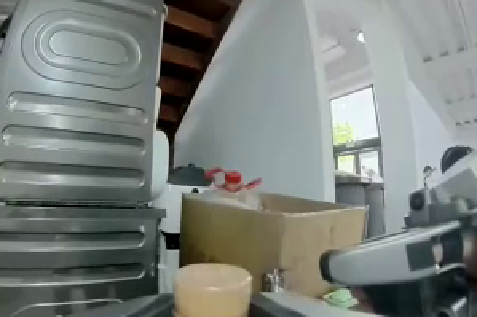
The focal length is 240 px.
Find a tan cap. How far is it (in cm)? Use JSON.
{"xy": [212, 292], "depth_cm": 8.8}
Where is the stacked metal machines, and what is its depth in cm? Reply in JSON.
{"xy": [70, 174], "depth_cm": 58.8}
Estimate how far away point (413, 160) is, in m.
1.368
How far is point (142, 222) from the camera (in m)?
0.686
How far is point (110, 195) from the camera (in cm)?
64.1
